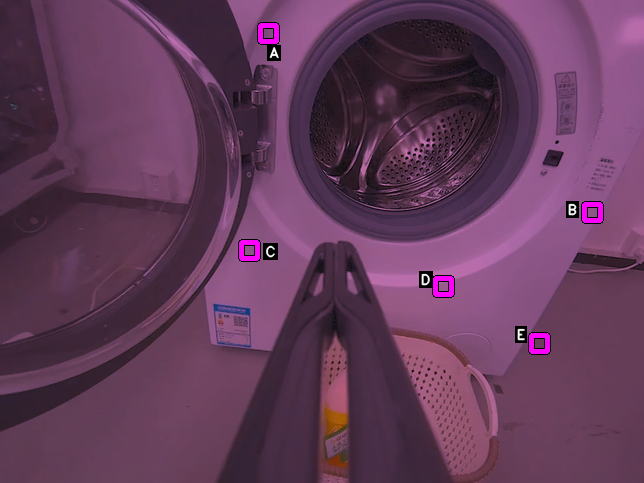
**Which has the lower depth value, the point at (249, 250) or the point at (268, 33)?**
The point at (268, 33).

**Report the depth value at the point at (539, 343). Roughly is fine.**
31 inches.

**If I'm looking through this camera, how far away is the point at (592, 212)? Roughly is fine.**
18 inches.

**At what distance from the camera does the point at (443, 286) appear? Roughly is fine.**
22 inches.

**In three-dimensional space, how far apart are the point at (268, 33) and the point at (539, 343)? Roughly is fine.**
35 inches.

